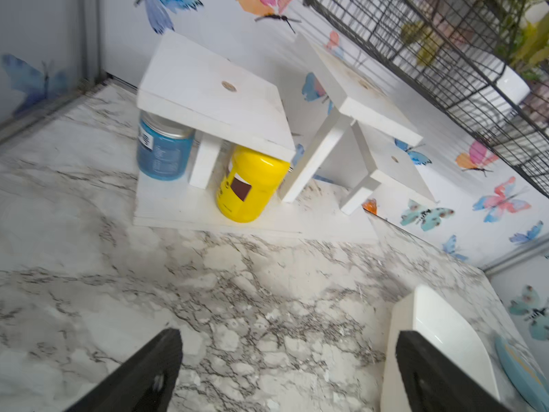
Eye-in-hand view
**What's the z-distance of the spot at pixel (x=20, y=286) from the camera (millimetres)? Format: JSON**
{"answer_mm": 215}

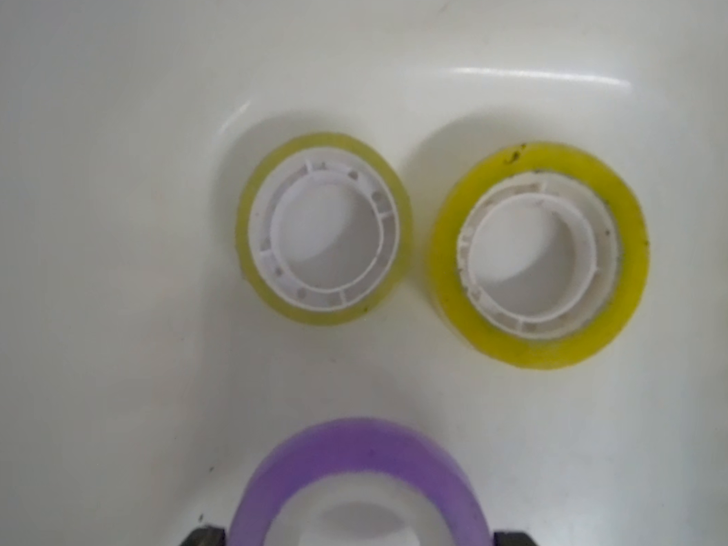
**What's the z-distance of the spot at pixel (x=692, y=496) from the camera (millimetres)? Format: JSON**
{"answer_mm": 115}

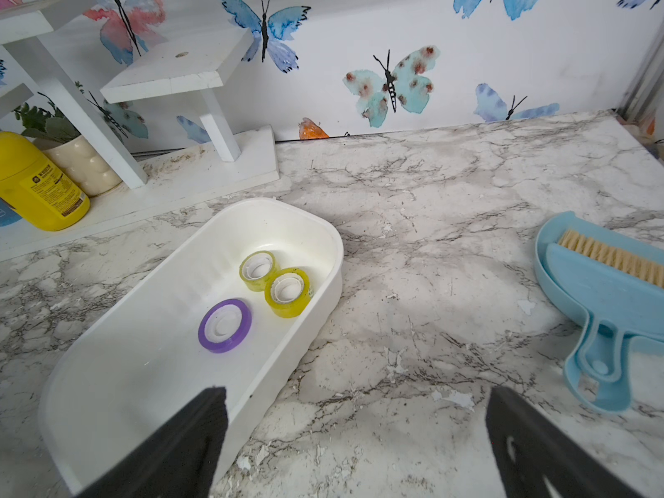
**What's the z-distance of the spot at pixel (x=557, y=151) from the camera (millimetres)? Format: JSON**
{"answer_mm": 365}

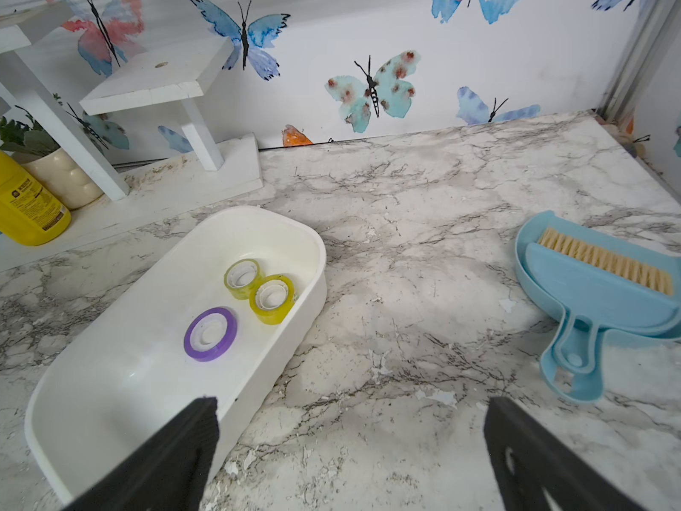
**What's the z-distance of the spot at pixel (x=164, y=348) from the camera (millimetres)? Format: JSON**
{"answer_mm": 298}

